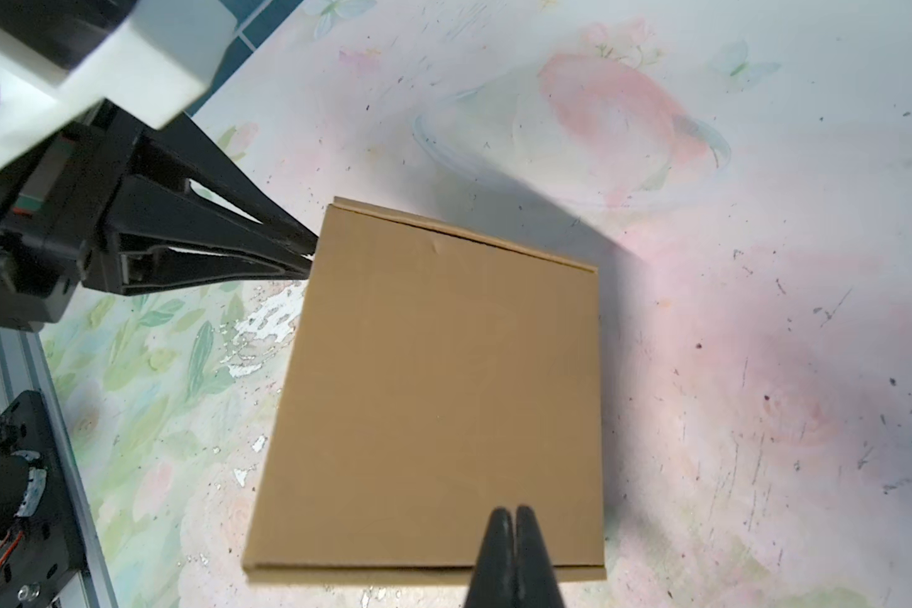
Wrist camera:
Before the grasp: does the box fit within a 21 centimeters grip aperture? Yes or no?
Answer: Yes.
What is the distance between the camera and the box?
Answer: 19.7 centimeters.
